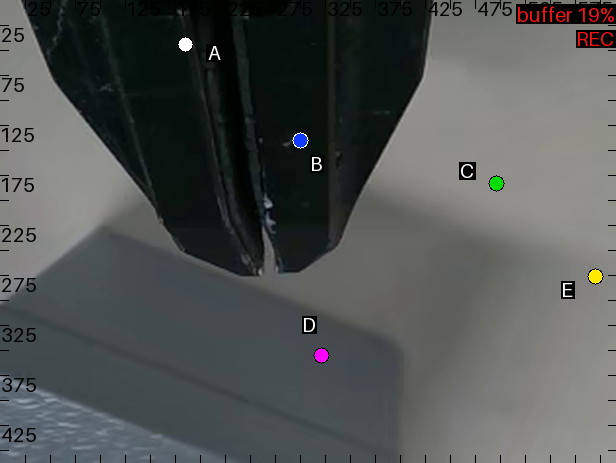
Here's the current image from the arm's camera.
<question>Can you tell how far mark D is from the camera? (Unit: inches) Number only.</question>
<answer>5.6</answer>
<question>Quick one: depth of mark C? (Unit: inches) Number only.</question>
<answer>5.7</answer>
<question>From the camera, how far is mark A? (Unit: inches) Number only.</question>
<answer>2.4</answer>
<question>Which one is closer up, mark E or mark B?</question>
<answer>mark B</answer>
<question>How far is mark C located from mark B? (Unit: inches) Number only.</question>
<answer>3.3</answer>
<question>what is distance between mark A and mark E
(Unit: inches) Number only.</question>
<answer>4.4</answer>
